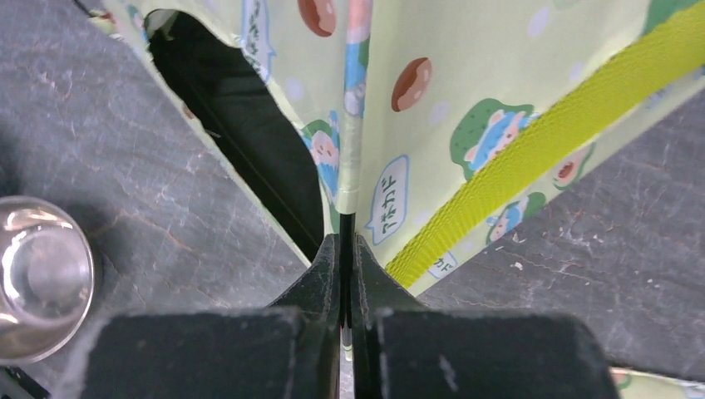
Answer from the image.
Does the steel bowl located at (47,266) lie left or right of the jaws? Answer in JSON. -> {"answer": "left"}
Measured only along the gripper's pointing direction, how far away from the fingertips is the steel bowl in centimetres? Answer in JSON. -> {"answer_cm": 8.5}
